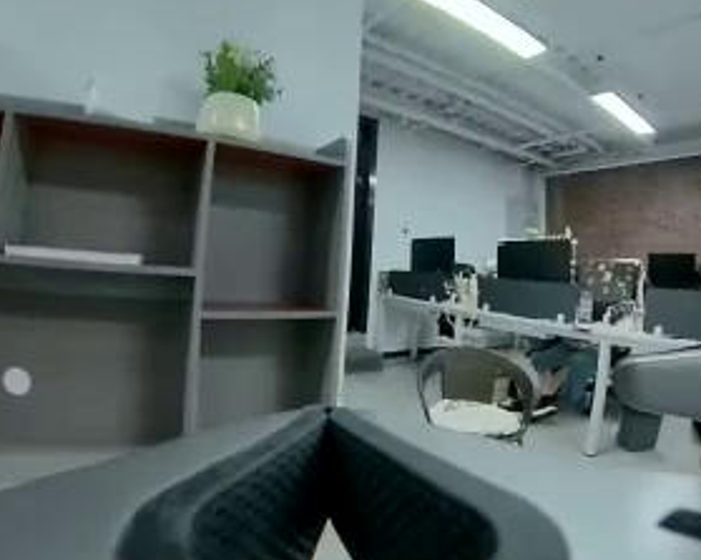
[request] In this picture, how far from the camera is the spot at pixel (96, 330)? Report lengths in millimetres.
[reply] Relative to the camera, the spot at pixel (96, 330) sits at a depth of 556 mm.
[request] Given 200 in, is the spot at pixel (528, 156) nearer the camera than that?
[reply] Yes
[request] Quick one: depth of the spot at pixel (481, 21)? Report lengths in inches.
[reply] From where the picture was taken, the spot at pixel (481, 21) is about 65.5 in away.
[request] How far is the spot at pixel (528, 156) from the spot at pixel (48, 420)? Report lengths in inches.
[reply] The spot at pixel (528, 156) and the spot at pixel (48, 420) are 192.3 in apart.
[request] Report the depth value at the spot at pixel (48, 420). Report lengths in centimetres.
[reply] The estimated depth of the spot at pixel (48, 420) from the camera is 52.3 cm.
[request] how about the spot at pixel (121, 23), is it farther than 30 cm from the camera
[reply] Yes
